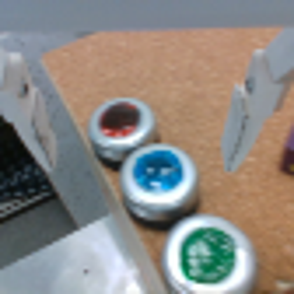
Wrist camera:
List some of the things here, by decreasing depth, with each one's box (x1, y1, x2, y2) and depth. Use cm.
1. black keyboard: [0, 119, 56, 220]; 191.0 cm
2. silver button with red top: [88, 98, 158, 161]; 35.0 cm
3. silver button with blue top: [119, 144, 200, 220]; 30.4 cm
4. silver button with green top: [161, 214, 256, 294]; 26.2 cm

